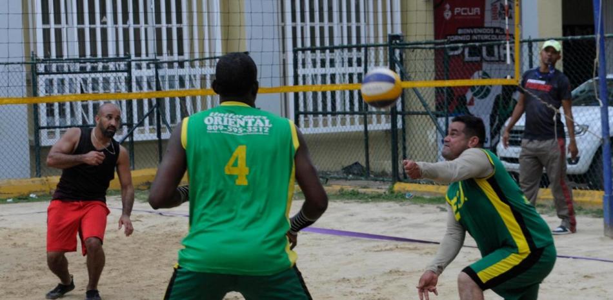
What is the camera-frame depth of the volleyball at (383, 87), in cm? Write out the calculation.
Opposite edges: (381, 66), (381, 108)
Physical size parallel to the image plane ≈ 30.3 cm
Size in the image = 108 - 66 = 42 px
Focal length ≈ 2010 px
Depth = focal length · physical size / size in the image = 2010 · 30.3 / 42 = 1450.1 cm
